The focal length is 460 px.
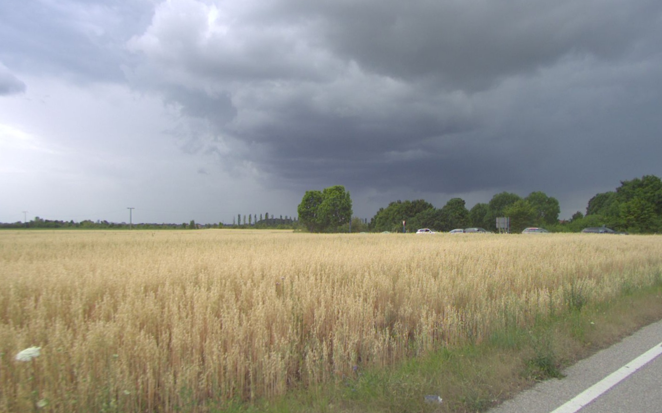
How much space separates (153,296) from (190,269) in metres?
0.66

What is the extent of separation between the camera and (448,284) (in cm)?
675

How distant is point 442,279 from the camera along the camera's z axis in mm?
6898

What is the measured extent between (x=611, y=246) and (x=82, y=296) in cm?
1438

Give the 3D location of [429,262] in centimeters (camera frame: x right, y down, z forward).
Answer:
(167, 92, 798)

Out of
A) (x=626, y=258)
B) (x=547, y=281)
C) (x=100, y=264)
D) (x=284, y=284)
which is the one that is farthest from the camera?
(x=626, y=258)

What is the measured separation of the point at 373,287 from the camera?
643 centimetres

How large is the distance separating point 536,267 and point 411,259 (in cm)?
309

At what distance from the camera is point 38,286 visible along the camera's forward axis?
4.42 m

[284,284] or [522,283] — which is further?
[522,283]

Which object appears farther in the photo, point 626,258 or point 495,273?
point 626,258

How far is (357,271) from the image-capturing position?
688 cm

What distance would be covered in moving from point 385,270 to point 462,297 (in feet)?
3.92

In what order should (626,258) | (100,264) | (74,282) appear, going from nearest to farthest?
1. (74,282)
2. (100,264)
3. (626,258)

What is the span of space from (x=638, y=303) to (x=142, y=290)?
807 centimetres

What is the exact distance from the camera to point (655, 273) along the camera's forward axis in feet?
36.4

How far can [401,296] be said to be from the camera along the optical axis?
22.0 feet

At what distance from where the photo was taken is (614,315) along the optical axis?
7074mm

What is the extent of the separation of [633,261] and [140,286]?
12.3m

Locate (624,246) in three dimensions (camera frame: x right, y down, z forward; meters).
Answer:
(8.98, 1.21, 14.81)

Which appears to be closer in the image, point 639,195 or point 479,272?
point 479,272

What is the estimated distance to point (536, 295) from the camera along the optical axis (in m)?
7.76

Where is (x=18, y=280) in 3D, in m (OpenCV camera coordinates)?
(-3.37, 0.76, 4.74)
